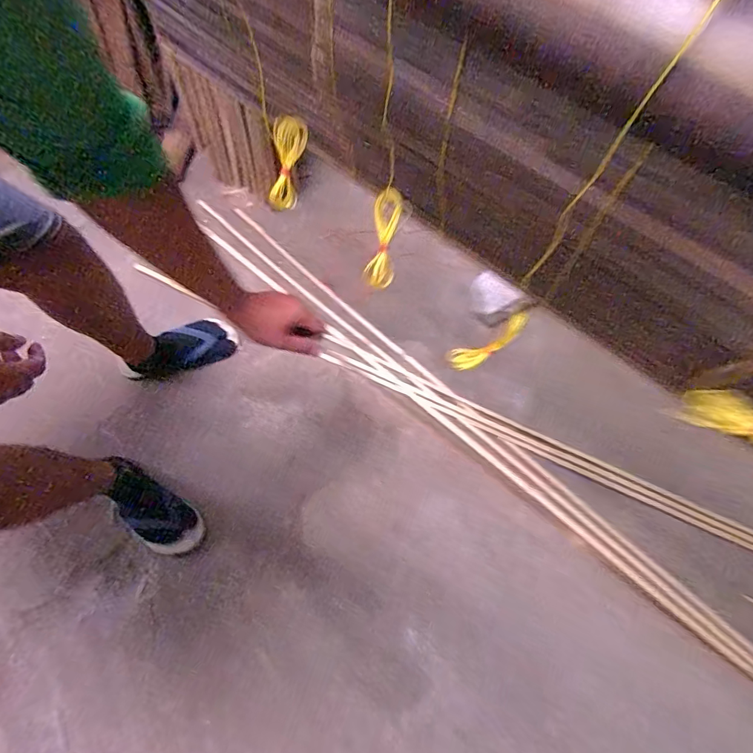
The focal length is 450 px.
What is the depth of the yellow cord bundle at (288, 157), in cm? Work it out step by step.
Endpoints: (291, 115), (284, 210)
Actual size ≈ 10.5 cm
Size in pixels = √((291 − 284)² + (210 − 115)²) = 95 px
Depth = focal length × actual size ÷ size in pixels = 450 × 10.5 ÷ 95 = 49.7 cm
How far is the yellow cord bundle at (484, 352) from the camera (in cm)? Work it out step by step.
Endpoints: (448, 363), (529, 316)
Actual size ≈ 9.8 cm
Size in pixels = √((529 − 448)² + (363 − 316)²) = 94 px
Depth = focal length × actual size ÷ size in pixels = 450 × 9.8 ÷ 94 = 46.9 cm
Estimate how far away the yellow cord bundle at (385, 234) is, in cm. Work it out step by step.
Endpoints: (391, 186), (376, 289)
Actual size ≈ 10.2 cm
Size in pixels = √((391 − 376)² + (289 − 186)²) = 104 px
Depth = focal length × actual size ÷ size in pixels = 450 × 10.2 ÷ 104 = 44.1 cm
